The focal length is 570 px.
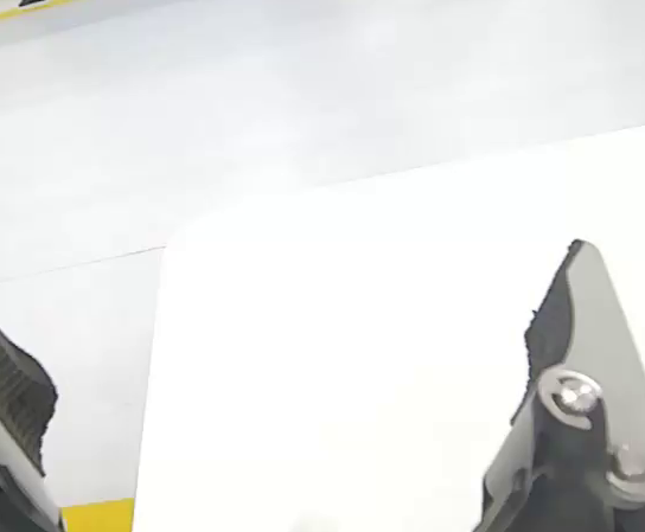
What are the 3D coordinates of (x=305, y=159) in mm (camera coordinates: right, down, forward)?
(-47, -291, 1539)

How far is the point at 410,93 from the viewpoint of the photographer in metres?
1.644

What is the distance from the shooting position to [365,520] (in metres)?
0.294

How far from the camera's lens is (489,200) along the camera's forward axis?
1.369 ft

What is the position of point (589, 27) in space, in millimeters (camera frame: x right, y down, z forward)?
(812, -722, 1714)

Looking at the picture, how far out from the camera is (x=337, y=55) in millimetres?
1829

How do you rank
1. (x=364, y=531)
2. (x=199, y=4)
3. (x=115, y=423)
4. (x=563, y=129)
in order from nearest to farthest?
(x=364, y=531), (x=115, y=423), (x=563, y=129), (x=199, y=4)

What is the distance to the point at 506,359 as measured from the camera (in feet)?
1.110

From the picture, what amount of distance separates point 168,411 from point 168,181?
1303 mm

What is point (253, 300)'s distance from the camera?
0.386 m

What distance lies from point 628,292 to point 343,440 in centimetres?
19.4

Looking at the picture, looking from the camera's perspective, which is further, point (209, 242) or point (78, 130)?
point (78, 130)

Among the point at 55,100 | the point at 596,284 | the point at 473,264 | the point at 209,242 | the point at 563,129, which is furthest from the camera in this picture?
the point at 55,100

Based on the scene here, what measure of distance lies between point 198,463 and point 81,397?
98.2 centimetres

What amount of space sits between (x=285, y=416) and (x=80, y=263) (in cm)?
123.9

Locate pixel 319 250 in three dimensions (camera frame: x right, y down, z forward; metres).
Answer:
(-0.002, -0.011, 0.407)

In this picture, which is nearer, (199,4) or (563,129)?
(563,129)

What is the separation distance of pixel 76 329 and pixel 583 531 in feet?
4.475

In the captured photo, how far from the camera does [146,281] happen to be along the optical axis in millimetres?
1351

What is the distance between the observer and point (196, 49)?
78.29 inches

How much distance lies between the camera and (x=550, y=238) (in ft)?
1.273

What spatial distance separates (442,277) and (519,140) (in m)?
1.199
